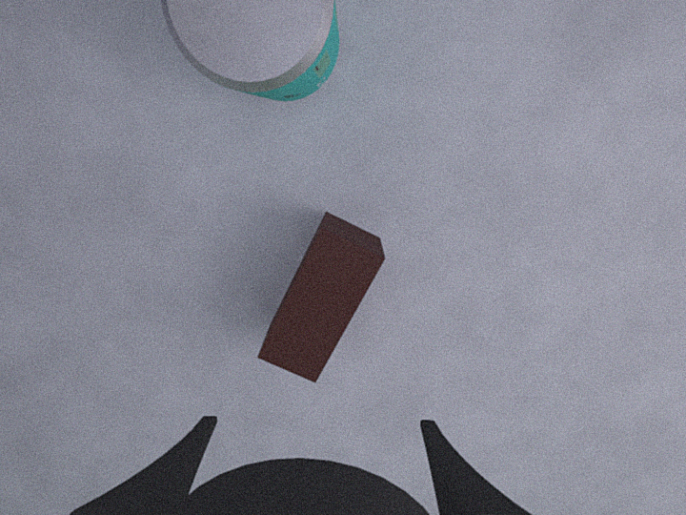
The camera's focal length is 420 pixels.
Relative to the camera, the can @ (258,43) sits at a depth of 180 mm.
The point at (47,251) appears at a camera distance of 327 mm.
Weighing the point at (657,493) against the point at (253,123) for camera distance, the nearer is the point at (253,123).
Depth comparison of the point at (492,175) and the point at (92,443): the farther is the point at (92,443).
By my estimate, the block @ (322,298) is 282 mm from the camera.
The depth of the point at (595,32) is 274 mm.
